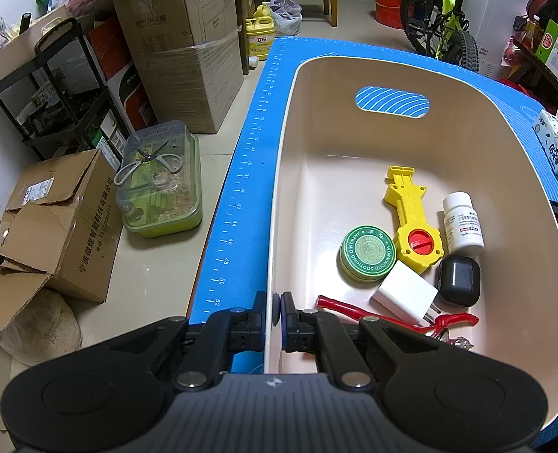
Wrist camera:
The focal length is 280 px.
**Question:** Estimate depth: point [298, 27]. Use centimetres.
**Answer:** around 139.2cm

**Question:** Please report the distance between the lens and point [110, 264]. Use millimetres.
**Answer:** around 711mm

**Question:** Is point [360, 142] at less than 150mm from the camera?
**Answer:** no

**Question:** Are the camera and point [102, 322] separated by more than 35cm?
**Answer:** yes

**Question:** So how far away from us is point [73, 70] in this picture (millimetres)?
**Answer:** around 603mm

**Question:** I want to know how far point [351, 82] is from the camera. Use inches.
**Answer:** around 9.2in

